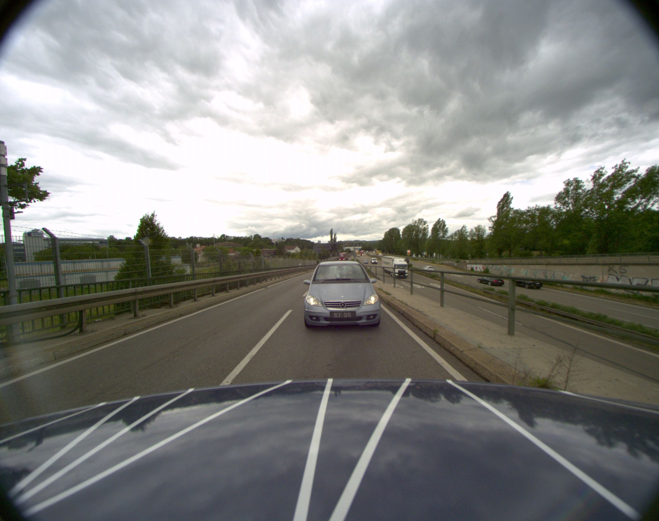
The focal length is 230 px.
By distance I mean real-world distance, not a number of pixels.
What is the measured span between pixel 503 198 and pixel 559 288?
150 ft

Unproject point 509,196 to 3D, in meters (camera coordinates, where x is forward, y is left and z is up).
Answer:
(66.62, -51.43, 19.21)

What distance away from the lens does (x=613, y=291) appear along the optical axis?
93.6 ft

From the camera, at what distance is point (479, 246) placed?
79233mm

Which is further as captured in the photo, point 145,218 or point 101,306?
point 145,218

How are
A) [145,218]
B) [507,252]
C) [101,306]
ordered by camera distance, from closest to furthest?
[101,306]
[145,218]
[507,252]

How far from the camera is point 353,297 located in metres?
5.24

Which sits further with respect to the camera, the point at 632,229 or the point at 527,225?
the point at 527,225

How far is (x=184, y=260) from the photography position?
9753 mm

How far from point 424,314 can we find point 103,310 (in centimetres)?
774

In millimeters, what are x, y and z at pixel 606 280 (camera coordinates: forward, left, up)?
(29246, -34860, -2220)

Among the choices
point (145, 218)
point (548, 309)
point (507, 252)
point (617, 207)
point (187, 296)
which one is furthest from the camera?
point (507, 252)

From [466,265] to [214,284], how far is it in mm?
66415

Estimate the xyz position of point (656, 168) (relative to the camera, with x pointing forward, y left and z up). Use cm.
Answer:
(3699, -5213, 1515)

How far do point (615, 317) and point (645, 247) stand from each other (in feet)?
76.5

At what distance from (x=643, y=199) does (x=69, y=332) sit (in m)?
69.6

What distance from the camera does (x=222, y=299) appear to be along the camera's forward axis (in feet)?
33.1

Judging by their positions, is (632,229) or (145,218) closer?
(145,218)

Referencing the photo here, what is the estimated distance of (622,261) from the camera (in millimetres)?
32931

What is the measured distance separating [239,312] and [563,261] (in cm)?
5624

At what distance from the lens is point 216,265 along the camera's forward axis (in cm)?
1223

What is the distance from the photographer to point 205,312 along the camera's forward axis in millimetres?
8172

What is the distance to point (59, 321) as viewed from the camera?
4.38 m
